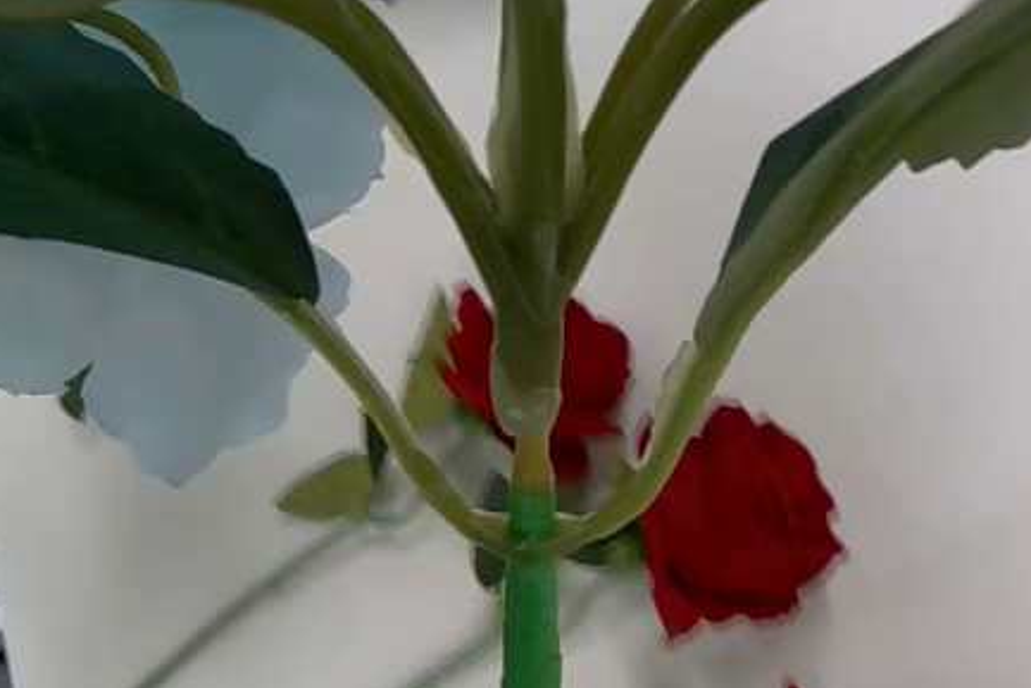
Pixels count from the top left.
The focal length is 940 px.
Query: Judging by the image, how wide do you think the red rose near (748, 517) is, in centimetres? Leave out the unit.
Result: 7.1
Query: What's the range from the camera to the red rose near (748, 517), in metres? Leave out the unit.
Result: 0.328
